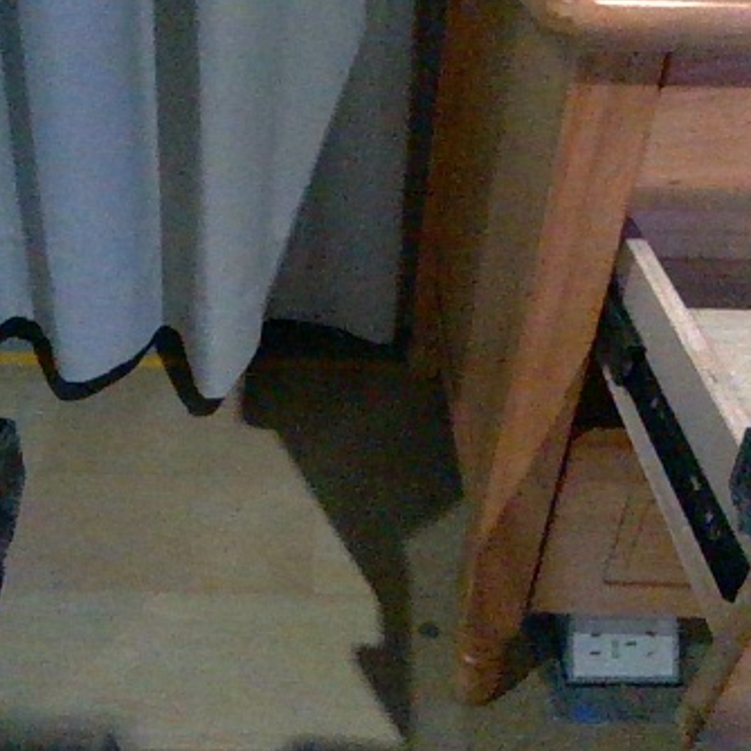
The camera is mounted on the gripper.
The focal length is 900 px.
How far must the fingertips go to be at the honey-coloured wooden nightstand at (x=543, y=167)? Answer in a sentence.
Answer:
The honey-coloured wooden nightstand at (x=543, y=167) is located 33.3 cm from the end effector's fingertips.
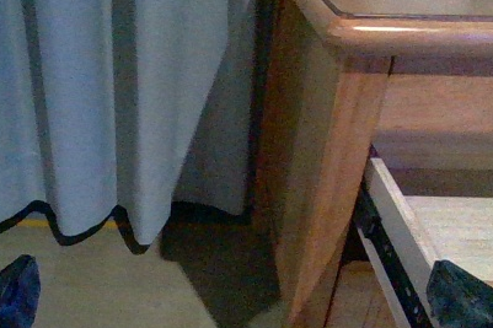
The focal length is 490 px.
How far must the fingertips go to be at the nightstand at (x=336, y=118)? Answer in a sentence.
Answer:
The nightstand at (x=336, y=118) is located 31.5 cm from the end effector's fingertips.
